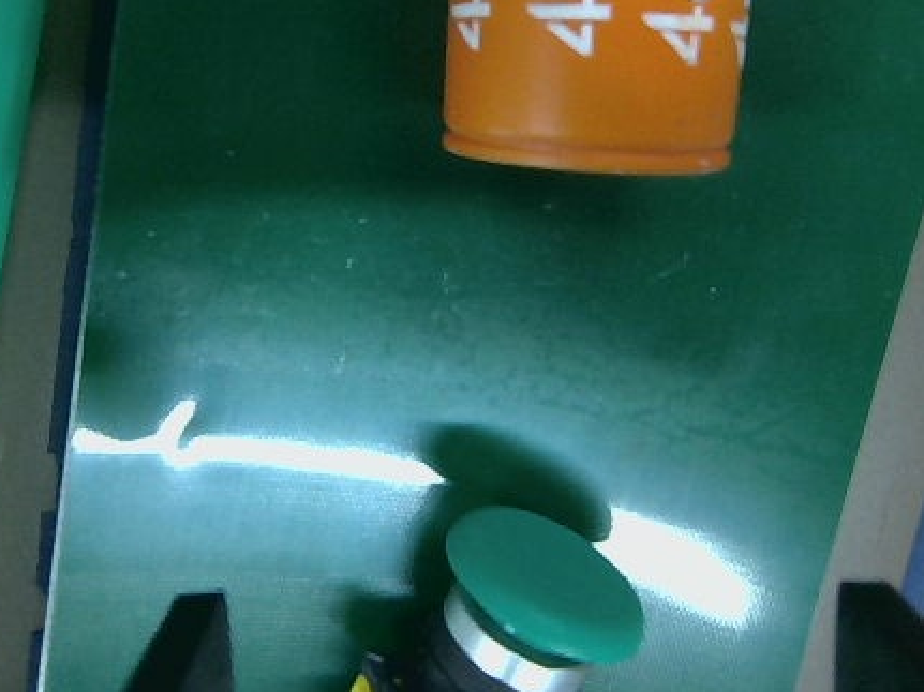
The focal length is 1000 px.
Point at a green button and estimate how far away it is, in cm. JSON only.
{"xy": [526, 570], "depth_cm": 17.8}
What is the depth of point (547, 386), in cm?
18.6
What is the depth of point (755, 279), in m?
0.185
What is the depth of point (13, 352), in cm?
24.2
